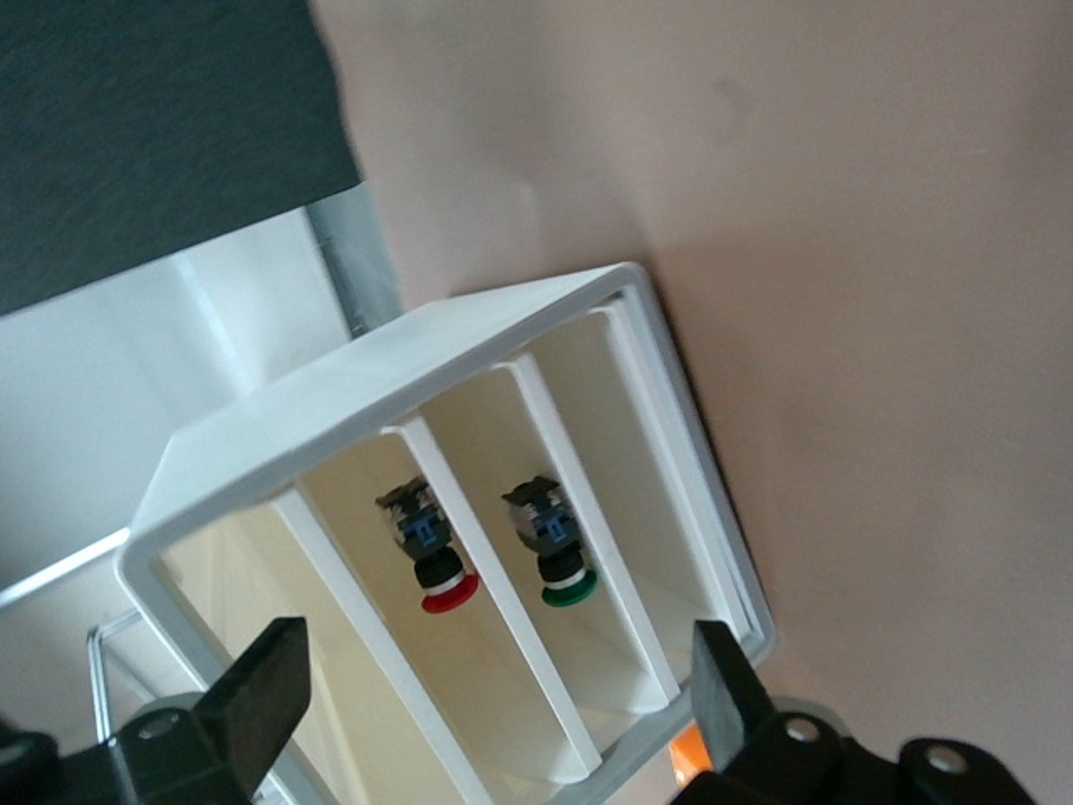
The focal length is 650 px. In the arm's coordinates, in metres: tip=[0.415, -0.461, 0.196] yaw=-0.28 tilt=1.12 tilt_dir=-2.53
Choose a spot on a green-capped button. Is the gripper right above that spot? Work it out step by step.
Green-capped button: at (564, 571)
Spot straight below the gripper: (929, 318)
Gap right in the image ≈ -0.089 m
Gap up in the image ≈ -0.214 m
Image right, in the arm's axes = (cos(yaw), sin(yaw)) = (cos(-0.28), sin(-0.28)) = (0.961, -0.276)
Image up, in the arm's axes = (-sin(yaw), cos(yaw)) = (0.276, 0.961)
Move = gap right × image right + gap up × image up = -0.089 × (0.961, -0.276) + (-0.214) × (0.276, 0.961) = (-0.145, -0.181) m
Goal = tip + move = (0.415, -0.461) + (-0.145, -0.181) = (0.270, -0.642) m
Length of the move = √((-0.145)² + (-0.181)²) = 0.232 m
Lined up (within 0.02 m)? 0.232 ≥ 0.02, so no
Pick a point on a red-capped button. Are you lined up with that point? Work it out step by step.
Red-capped button: at (440, 579)
Spot straight below the gripper: (929, 318)
Gap right in the image ≈ -0.127 m
Gap up in the image ≈ -0.201 m
Image right, in the arm's axes = (cos(yaw), sin(yaw)) = (cos(-0.28), sin(-0.28)) = (0.961, -0.276)
Image up, in the arm's axes = (-sin(yaw), cos(yaw)) = (0.276, 0.961)
Move = gap right × image right + gap up × image up = -0.127 × (0.961, -0.276) + (-0.201) × (0.276, 0.961) = (-0.178, -0.158) m
Goal = tip + move = (0.415, -0.461) + (-0.178, -0.158) = (0.237, -0.619) m
Length of the move = √((-0.178)² + (-0.158)²) = 0.238 m
Lined up (within 0.02 m)? 0.238 ≥ 0.02, so no
